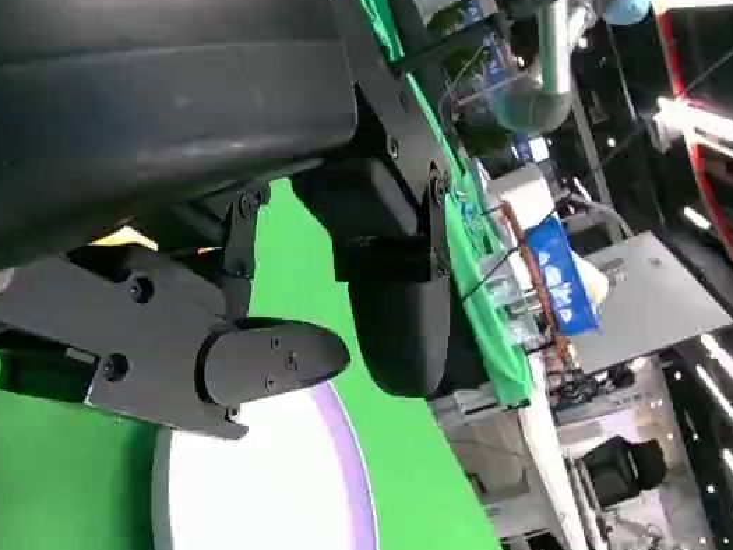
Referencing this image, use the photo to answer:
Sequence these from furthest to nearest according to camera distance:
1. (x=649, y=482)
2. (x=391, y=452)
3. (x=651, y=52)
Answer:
(x=651, y=52) > (x=649, y=482) > (x=391, y=452)

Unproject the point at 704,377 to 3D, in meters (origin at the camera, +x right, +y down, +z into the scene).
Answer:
(3.358, 1.026, 5.382)

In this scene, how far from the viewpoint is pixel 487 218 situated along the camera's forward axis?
1478 millimetres

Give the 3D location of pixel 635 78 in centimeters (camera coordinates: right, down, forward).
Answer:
(272.0, -199.0, 557.6)

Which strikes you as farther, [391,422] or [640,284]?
[640,284]

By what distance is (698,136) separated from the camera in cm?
568.2

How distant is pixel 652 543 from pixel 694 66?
505.6 cm

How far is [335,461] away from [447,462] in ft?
1.180

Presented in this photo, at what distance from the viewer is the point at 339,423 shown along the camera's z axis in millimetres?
380

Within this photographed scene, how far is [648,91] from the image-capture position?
5.592 metres

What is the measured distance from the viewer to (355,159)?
0.424ft

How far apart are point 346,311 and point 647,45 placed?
610.7 cm

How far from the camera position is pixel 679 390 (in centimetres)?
549.4

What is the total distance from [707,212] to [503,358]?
587.4 cm

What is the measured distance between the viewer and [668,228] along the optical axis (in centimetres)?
596.4

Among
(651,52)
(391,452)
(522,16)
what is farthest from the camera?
(651,52)

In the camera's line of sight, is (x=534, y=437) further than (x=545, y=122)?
No

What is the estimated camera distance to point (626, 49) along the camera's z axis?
5501 millimetres

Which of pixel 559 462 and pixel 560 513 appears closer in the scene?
pixel 560 513

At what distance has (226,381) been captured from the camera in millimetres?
118

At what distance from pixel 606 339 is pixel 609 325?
0.054 m

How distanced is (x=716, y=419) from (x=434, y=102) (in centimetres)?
559.9

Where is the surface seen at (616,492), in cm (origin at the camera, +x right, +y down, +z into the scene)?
(142.8, 124.8, 307.9)
